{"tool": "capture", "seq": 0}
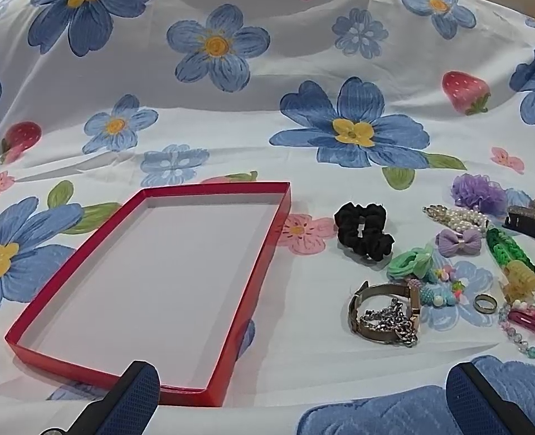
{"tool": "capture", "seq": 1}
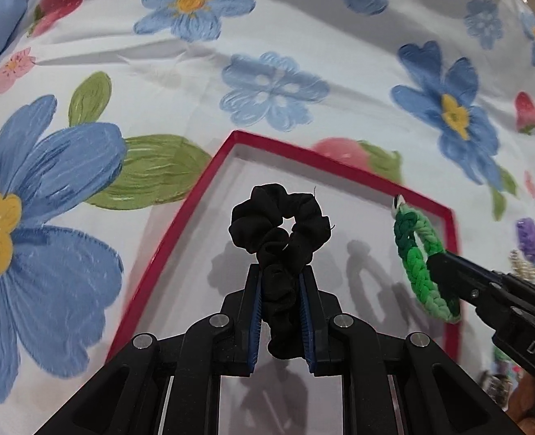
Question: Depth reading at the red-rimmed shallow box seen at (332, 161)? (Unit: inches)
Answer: 7.8 inches

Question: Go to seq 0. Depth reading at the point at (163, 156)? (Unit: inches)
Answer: 21.1 inches

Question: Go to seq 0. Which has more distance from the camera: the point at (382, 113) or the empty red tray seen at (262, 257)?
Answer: the point at (382, 113)

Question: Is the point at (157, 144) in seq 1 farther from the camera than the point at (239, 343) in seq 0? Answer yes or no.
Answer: no

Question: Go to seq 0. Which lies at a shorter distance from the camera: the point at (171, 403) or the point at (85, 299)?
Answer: the point at (171, 403)

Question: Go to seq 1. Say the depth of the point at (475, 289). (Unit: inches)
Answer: 4.0 inches

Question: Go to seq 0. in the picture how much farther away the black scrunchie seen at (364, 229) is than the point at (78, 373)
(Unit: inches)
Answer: 5.3 inches

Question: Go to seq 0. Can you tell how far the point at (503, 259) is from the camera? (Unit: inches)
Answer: 11.5 inches

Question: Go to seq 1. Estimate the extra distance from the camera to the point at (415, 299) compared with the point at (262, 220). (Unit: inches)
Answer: 2.2 inches

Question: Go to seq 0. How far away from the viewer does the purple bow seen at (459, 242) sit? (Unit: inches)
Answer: 12.5 inches

